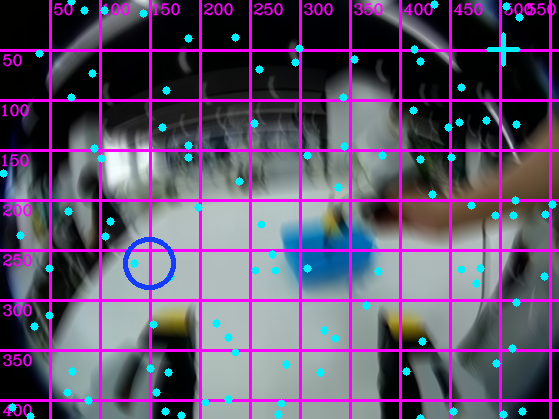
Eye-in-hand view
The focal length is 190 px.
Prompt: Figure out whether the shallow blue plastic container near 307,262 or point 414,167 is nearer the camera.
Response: point 414,167

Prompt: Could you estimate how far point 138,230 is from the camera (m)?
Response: 0.58

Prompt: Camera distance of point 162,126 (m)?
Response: 4.06

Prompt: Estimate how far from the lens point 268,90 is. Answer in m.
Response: 3.49

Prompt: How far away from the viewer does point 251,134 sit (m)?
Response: 4.67

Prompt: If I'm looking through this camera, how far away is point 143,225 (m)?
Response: 0.63

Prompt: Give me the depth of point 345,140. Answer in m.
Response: 2.93

